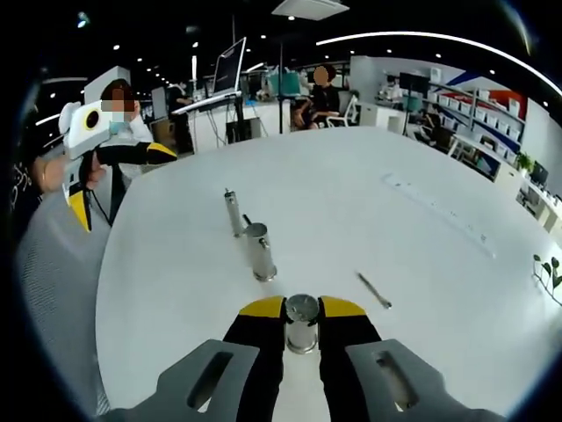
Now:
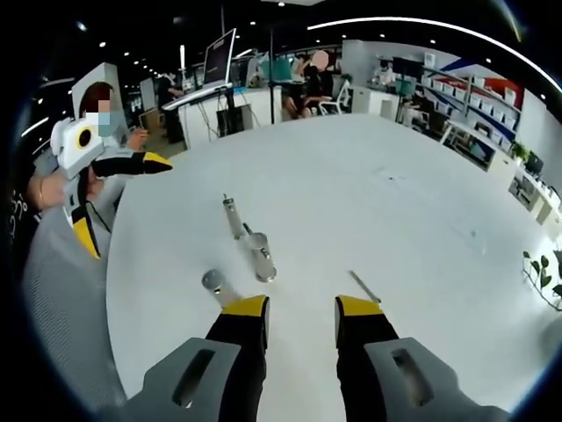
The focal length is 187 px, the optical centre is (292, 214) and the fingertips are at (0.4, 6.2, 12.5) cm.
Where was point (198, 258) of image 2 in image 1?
[197, 255]
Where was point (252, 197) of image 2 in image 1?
[255, 197]
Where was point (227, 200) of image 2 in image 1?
[229, 193]
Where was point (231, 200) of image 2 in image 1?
[232, 193]
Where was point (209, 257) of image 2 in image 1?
[208, 253]
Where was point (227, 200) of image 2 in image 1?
[229, 194]
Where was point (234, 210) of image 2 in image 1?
[234, 203]
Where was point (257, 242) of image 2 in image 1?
[255, 231]
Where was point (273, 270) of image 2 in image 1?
[273, 269]
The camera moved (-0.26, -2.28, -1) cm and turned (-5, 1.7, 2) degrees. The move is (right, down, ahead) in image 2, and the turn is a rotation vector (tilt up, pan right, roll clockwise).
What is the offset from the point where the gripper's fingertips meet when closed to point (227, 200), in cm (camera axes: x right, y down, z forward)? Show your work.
In image 1: (229, 193)
Lens distortion: small
With the camera's turn undone = (229, 193) rotated by (5, -1.7, -2) degrees = (221, 178)
Shift in y = 178 - 200 = -22 px
Pixels from centre = 178 - 214 = -36 px
Depth = (focal length * move down - pixels from centre * move ahead) / shift = (187 * (-2.28) - (-36) * (-1)) / (-22) = (-426.36 - 36) / (-22) = -462.36 / (-22) = 21.0 cm
Right of the camera ~ -7.6 cm
Down from the camera ~ -1.8 cm
From the fingertips = (right, down, depth) - fingertips = (-7.6, -1.8, 21.0) - (0.4, 6.2, 12.5) = (-8.0, -8.0, 8.5) cm
Between the fingers? no
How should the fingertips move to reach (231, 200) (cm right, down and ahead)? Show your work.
In image 1: (232, 193)
Lens distortion: small
With the camera's turn undone = (232, 193) rotated by (5, -1.7, -2) degrees = (224, 178)
Shift in y = 178 - 200 = -22 px
Pixels from centre = 178 - 214 = -36 px
Depth = (focal length * move down - pixels from centre * move ahead) / shift = (187 * (-2.28) - (-36) * (-1)) / (-22) = (-426.36 - 36) / (-22) = -462.36 / (-22) = 21.0 cm
Right of the camera ~ -7.1 cm
Down from the camera ~ -1.7 cm
From the fingertips = (right, down, depth) - fingertips = (-7.1, -1.7, 21.0) - (0.4, 6.2, 12.5) = (-7.5, -7.9, 8.5) cm
Between the fingers? no
